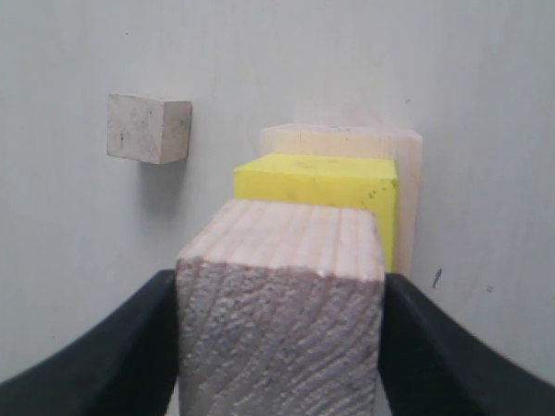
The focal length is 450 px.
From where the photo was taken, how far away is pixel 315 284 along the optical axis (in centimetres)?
9.6

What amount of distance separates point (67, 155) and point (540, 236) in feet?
1.076

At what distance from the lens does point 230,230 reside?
0.387 ft

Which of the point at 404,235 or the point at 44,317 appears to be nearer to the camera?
the point at 404,235

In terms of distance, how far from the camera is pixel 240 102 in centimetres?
30.3

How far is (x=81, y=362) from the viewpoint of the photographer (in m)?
0.074

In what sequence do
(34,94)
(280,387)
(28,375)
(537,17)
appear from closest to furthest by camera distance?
1. (28,375)
2. (280,387)
3. (537,17)
4. (34,94)

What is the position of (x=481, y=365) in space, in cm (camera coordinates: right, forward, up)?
(3.3, 7.6, -2.6)

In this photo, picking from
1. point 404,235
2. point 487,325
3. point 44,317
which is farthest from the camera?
point 44,317

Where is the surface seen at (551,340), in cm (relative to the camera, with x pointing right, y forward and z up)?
(17.2, 29.1, -8.3)

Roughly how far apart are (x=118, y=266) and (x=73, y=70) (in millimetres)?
148

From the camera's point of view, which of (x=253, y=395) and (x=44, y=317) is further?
(x=44, y=317)

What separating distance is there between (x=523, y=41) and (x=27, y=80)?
33.5 cm

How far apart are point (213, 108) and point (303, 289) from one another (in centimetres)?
23.3

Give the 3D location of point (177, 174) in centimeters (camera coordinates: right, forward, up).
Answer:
(-7.2, 32.4, 2.4)

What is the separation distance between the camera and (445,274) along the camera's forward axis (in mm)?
297

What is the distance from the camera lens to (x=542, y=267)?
28.3cm

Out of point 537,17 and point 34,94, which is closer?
point 537,17

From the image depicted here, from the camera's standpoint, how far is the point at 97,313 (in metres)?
0.364

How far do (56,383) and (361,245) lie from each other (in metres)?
0.070

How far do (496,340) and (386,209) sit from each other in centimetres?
19.6

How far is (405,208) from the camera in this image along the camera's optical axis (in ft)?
0.699

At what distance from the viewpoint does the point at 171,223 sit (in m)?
0.333
